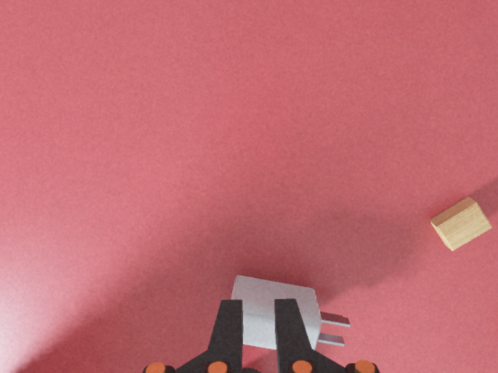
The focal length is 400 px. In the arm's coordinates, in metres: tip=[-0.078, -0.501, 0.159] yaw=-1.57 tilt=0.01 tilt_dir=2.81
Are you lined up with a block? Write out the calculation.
Block: pixel (461, 223)
Spot straight below the gripper: (256, 202)
Error right in the picture ≈ 0.113 m
Error up in the picture ≈ -0.011 m
Picture right, in the arm's axes = (cos(yaw), sin(yaw)) = (cos(-1.57), sin(-1.57)) = (0.001, -1.000)
Picture up, in the arm's axes = (-sin(yaw), cos(yaw)) = (1.000, 0.001)
Move = error right * picture right + error up * picture up = 0.113 * (0.001, -1.000) + (-0.011) * (1.000, 0.001) = (-0.011, -0.113) m
Goal = tip + move = (-0.078, -0.501) + (-0.011, -0.113) = (-0.089, -0.614) m
Distance to move = sqrt((-0.011)^2 + (-0.113)^2) = 0.114 m
Lined up (within 0.02 m)? 0.114 >= 0.02, so no
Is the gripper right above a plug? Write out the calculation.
Plug: pixel (263, 312)
Spot straight below the gripper: (256, 202)
Error right in the picture ≈ 0.002 m
Error up in the picture ≈ -0.049 m
Picture right, in the arm's axes = (cos(yaw), sin(yaw)) = (cos(-1.57), sin(-1.57)) = (0.001, -1.000)
Picture up, in the arm's axes = (-sin(yaw), cos(yaw)) = (1.000, 0.001)
Move = error right * picture right + error up * picture up = 0.002 * (0.001, -1.000) + (-0.049) * (1.000, 0.001) = (-0.049, -0.002) m
Goal = tip + move = (-0.078, -0.501) + (-0.049, -0.002) = (-0.127, -0.503) m
Distance to move = sqrt((-0.049)^2 + (-0.002)^2) = 0.049 m
Lined up (within 0.02 m)? 0.049 >= 0.02, so no
